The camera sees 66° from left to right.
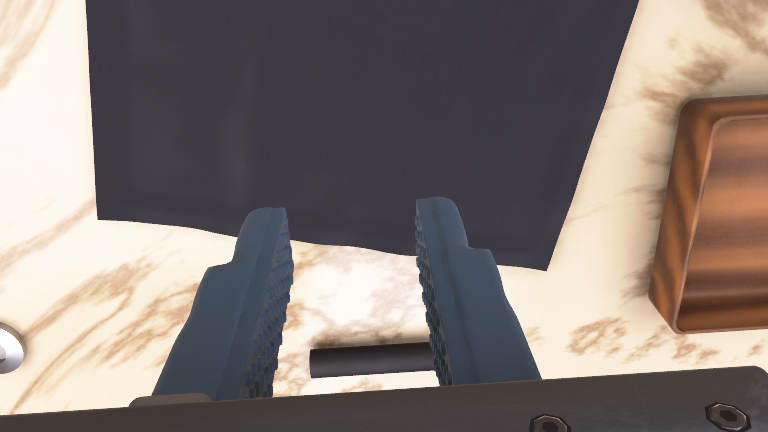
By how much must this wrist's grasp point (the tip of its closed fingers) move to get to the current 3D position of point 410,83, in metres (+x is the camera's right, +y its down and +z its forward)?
(0.022, -0.072, 0.139)

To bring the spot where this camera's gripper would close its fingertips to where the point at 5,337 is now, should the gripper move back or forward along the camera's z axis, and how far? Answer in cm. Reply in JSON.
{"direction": "forward", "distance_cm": 19.6}

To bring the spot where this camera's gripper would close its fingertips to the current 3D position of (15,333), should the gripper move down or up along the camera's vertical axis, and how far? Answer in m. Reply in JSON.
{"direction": "down", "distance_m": 0.066}

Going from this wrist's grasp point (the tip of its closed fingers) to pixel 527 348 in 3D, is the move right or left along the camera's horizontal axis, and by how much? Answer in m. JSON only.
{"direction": "right", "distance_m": 0.033}

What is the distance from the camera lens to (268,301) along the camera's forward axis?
0.125m

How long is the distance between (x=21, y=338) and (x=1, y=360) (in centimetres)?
2.2

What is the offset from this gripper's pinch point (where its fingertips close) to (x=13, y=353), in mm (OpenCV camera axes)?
(-218, 79, 201)

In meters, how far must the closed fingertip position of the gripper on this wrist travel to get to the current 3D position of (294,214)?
0.174

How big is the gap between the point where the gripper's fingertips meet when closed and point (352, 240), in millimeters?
177

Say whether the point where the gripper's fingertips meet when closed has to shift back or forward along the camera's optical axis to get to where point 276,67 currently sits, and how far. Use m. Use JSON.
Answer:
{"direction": "forward", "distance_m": 0.130}

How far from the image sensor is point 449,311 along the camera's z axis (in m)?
0.113

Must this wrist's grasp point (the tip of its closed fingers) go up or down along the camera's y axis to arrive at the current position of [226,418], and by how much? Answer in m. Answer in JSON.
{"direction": "down", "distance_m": 0.020}

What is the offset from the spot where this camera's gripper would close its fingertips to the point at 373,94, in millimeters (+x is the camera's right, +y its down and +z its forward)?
(3, -67, 140)

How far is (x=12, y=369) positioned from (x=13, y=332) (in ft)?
0.089

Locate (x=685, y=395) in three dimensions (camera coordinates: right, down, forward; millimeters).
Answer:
(37, 22, 73)

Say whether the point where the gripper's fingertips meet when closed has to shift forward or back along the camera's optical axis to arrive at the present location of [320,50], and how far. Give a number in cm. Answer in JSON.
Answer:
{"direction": "forward", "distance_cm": 13.0}

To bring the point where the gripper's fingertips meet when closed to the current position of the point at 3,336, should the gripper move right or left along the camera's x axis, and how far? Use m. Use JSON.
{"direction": "left", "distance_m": 0.221}

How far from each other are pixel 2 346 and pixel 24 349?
0.039ft

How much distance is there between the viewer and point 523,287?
1.197ft

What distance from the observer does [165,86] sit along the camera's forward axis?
0.298m
